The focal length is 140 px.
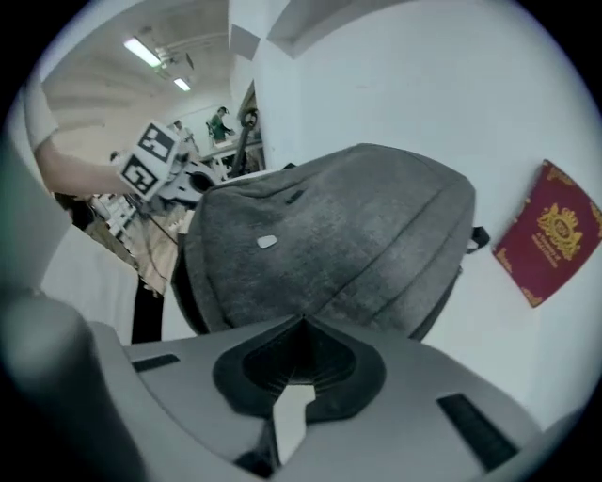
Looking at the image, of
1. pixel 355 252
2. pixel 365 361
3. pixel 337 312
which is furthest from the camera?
pixel 355 252

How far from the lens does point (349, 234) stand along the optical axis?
155mm

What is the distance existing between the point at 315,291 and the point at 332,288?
0.02 metres

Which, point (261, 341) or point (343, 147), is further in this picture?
point (343, 147)

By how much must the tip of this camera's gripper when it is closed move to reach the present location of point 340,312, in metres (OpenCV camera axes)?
(0.042, 0.011, 0.014)

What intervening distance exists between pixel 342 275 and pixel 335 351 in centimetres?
7.8

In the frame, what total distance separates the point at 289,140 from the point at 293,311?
1.01 meters

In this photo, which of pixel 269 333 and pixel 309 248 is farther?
pixel 309 248

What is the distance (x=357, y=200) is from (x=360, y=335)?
15.2cm

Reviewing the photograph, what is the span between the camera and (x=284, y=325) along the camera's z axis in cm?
9.0

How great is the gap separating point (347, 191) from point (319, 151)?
0.67 metres

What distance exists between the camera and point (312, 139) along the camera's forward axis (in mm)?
703

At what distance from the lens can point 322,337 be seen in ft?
0.26

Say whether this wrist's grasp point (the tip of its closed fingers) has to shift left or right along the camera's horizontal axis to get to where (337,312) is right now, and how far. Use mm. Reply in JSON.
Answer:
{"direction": "right", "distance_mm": 39}

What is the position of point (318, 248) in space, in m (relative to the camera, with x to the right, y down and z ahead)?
(0.018, 0.006, 0.155)

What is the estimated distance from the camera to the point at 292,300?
5.15 inches

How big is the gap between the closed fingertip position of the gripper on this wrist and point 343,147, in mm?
650

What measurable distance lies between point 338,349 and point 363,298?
67 mm

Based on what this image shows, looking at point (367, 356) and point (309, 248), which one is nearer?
point (367, 356)

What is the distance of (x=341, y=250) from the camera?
5.84 inches

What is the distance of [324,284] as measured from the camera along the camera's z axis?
13.6 centimetres

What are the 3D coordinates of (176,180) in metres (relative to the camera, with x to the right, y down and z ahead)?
(-0.200, -0.099, 0.170)

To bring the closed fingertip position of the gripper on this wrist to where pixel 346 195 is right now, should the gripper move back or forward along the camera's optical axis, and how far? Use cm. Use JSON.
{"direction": "forward", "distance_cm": 7.2}

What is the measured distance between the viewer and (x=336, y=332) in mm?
76

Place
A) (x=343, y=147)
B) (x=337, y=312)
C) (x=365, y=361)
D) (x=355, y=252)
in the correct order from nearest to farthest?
(x=365, y=361)
(x=337, y=312)
(x=355, y=252)
(x=343, y=147)

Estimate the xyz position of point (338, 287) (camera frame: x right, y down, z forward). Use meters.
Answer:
(0.035, 0.044, 0.132)

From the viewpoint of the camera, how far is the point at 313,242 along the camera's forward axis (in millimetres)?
159
